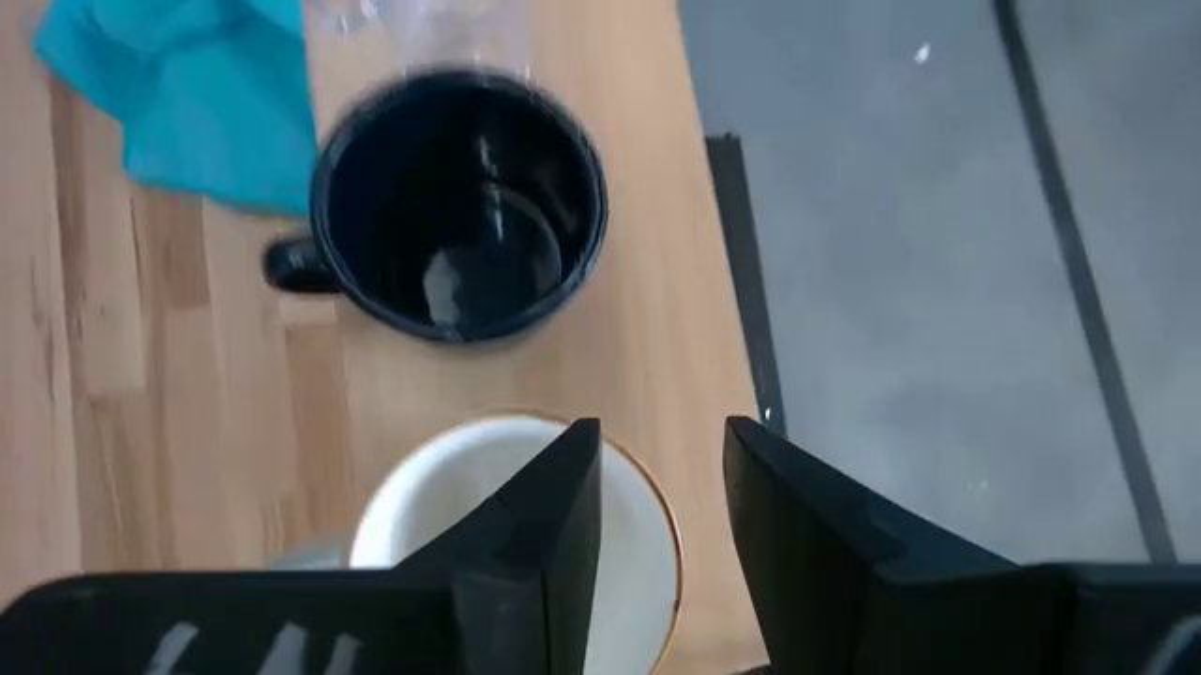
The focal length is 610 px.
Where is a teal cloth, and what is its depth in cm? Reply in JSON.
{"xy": [184, 66], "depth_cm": 40.9}
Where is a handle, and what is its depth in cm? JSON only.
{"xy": [293, 265], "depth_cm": 22.3}
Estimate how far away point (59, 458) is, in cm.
38.8
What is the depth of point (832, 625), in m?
0.066
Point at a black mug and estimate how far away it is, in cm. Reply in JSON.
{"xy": [460, 203], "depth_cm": 25.8}
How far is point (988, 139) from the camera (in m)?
1.453
